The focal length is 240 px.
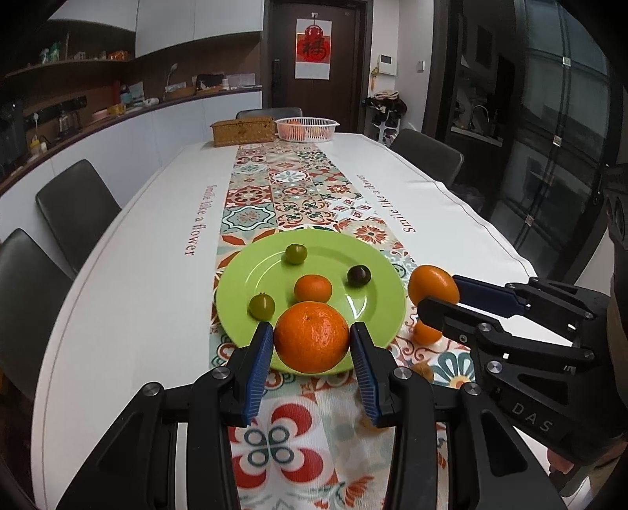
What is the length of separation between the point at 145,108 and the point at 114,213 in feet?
3.79

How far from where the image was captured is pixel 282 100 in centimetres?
189.9

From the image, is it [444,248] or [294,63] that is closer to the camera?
[444,248]

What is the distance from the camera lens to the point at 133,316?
249 mm

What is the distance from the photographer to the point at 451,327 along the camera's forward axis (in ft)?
0.35

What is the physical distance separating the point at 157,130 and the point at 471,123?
10.555 feet

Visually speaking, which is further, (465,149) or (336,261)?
(465,149)

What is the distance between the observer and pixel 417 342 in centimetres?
24.4

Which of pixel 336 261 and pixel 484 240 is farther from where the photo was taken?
pixel 484 240

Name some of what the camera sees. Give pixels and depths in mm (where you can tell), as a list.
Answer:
- small orange [426, 332]
- large round orange [312, 337]: 112 mm
- dark plum [359, 275]: 286 mm
- white basket [307, 130]: 862 mm
- oval orange [433, 288]: 137 mm
- green plate [251, 283]: 291 mm

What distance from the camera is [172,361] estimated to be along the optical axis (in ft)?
0.70

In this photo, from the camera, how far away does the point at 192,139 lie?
5.127 feet

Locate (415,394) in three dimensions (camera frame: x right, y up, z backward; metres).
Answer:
(0.035, -0.043, -0.067)

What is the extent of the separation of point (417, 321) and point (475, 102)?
3.09 meters

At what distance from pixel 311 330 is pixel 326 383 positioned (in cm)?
12.6

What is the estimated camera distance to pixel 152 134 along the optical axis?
135.1 centimetres

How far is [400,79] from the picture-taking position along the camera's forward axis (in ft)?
5.37

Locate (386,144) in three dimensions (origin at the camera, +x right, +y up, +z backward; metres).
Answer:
(0.687, 1.125, -1.937)
